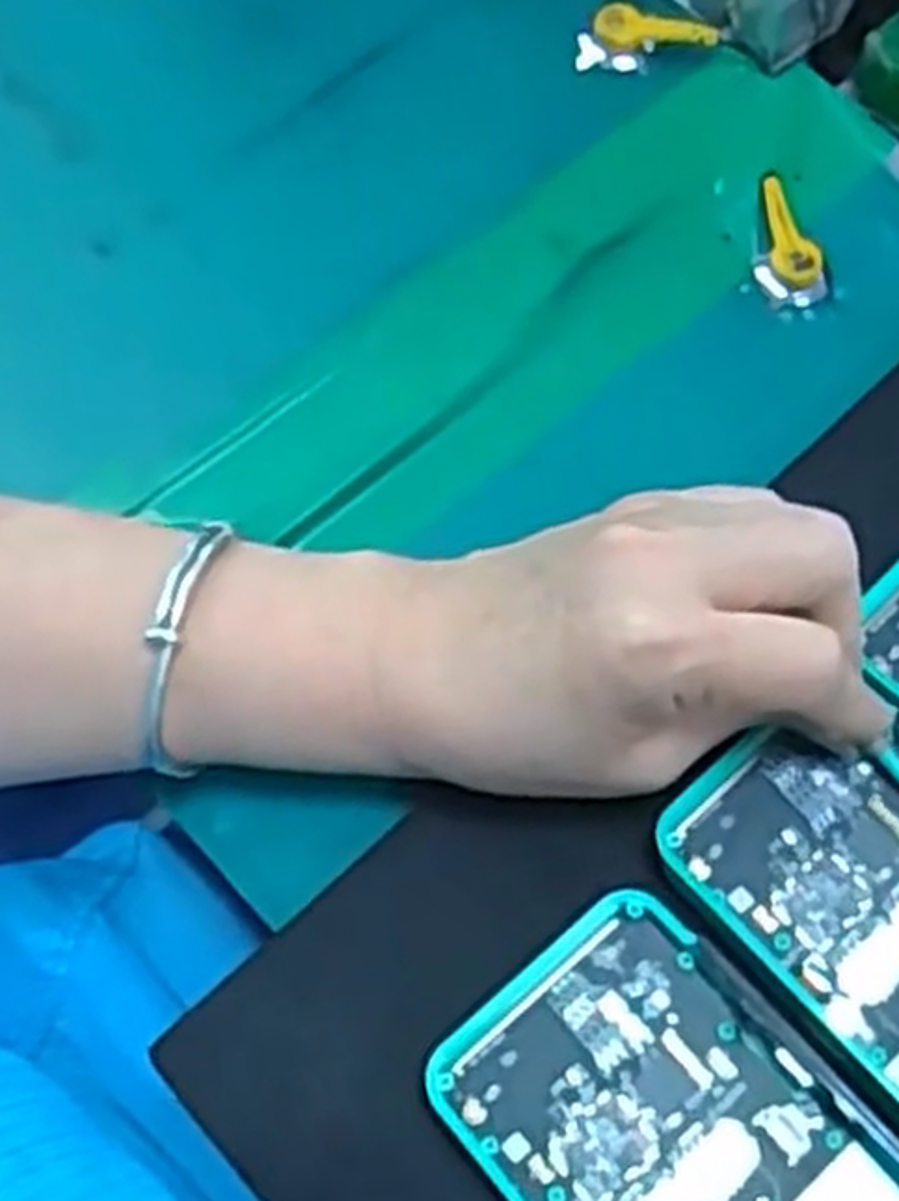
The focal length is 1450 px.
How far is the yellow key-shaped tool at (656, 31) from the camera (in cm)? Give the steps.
Edge pixels: (590, 31), (720, 31)
Actual size parallel to the image plane ≈ 4.4 cm
Size in the image = 720 − 590 = 130 px
Depth = focal length × actual size ÷ size in the image = 1450 × 4.4 ÷ 130 = 49.1 cm
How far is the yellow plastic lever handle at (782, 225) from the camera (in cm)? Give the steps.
Edge pixels: (761, 180), (819, 281)
Actual size parallel to the image plane ≈ 3.8 cm
Size in the image = √((819 − 761)² + (281 − 180)²) = 116 px
Depth = focal length × actual size ÷ size in the image = 1450 × 3.8 ÷ 116 = 47.5 cm
